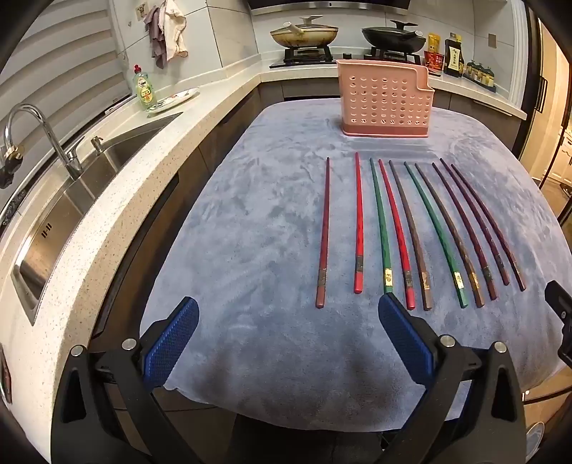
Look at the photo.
Report the depth value at the spot at pixel (466,234). [cm] Round it. Don't use digits. twenty-one centimetres
For this photo, is the spot at pixel (101,172) or the spot at pixel (140,190) closer to the camera? the spot at pixel (140,190)
Quick one: the spot at pixel (296,377) or the spot at pixel (168,287), which is farther out from the camera? the spot at pixel (168,287)
Please compare the spot at pixel (361,156) and the spot at pixel (390,210) and say which is nearer to the camera. the spot at pixel (390,210)
